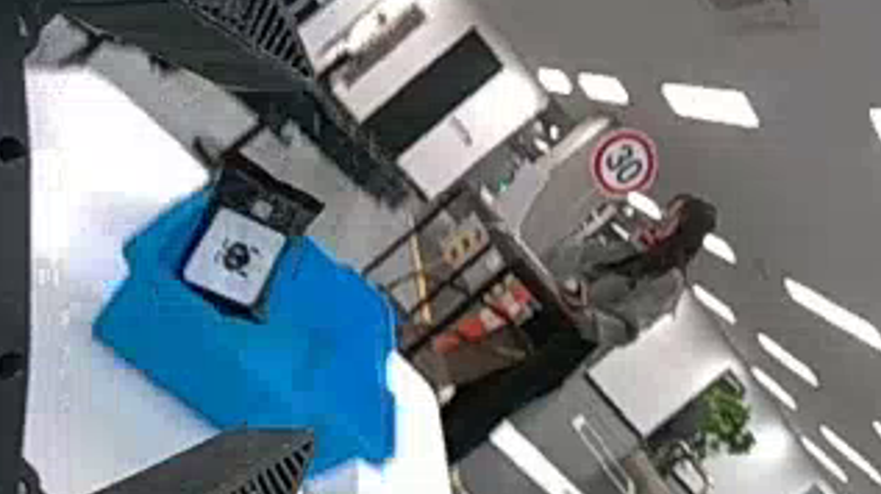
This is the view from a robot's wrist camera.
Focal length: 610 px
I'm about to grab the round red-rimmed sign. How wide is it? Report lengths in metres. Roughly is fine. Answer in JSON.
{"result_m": 0.4}

